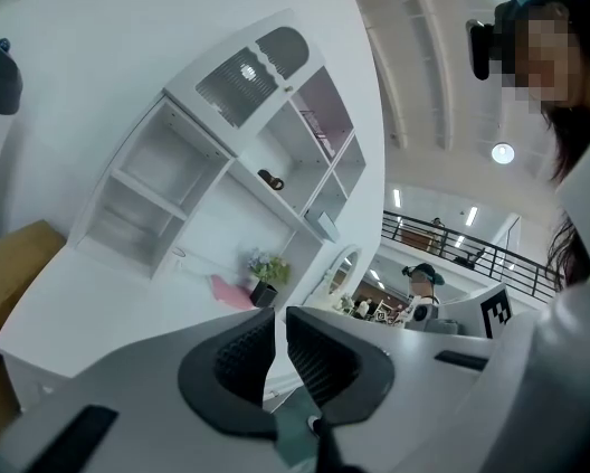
Question: Is point (281,195) nearer to the camera than point (159,273), or the other way round?
Answer: Point (159,273)

Question: In this picture, how far from the camera is point (236,83)? A rough figure will do.
Answer: 39 cm

Question: Which is more close to camera, point (307,249) or point (389,135)?
Answer: Point (307,249)

